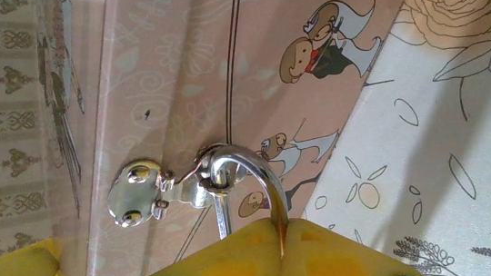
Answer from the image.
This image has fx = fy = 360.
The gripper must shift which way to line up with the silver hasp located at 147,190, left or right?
left

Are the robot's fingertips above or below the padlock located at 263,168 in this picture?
below

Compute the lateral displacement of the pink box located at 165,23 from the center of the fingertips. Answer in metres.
left by 0.022

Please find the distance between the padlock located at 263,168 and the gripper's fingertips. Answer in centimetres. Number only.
2.1

